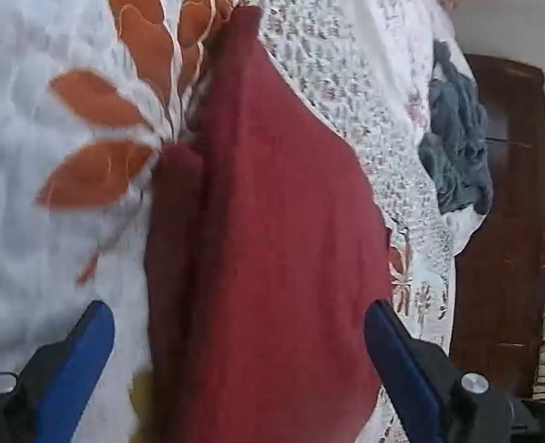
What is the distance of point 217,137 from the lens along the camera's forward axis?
0.163m

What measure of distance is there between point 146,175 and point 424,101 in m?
0.909

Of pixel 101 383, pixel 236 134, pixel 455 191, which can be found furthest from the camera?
pixel 455 191

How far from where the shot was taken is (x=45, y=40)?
8.9 centimetres

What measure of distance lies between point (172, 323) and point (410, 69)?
783mm

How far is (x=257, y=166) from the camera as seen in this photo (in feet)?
0.619

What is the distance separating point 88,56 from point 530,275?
1741 millimetres

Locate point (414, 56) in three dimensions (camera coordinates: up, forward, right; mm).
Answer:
(373, 797, 331)

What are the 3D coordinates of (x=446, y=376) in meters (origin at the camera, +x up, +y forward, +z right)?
(-0.036, 0.079, 0.041)

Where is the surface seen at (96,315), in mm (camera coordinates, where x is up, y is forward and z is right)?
(-27, 101, -50)

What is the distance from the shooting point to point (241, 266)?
169 mm

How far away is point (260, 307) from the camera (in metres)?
0.192

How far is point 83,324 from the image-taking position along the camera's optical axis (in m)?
0.096

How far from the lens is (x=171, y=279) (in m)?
0.146

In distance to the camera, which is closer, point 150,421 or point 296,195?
point 150,421

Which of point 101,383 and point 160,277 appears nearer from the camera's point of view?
point 101,383

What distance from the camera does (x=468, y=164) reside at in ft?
3.857

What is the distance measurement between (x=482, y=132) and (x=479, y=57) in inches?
30.06

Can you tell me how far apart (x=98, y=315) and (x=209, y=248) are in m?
0.061

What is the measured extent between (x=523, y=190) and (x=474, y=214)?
370 mm

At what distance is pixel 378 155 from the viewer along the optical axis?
1.826 ft

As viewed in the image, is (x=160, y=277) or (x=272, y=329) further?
(x=272, y=329)

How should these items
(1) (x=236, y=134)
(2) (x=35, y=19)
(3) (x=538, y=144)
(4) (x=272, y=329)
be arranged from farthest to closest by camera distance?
(3) (x=538, y=144), (4) (x=272, y=329), (1) (x=236, y=134), (2) (x=35, y=19)
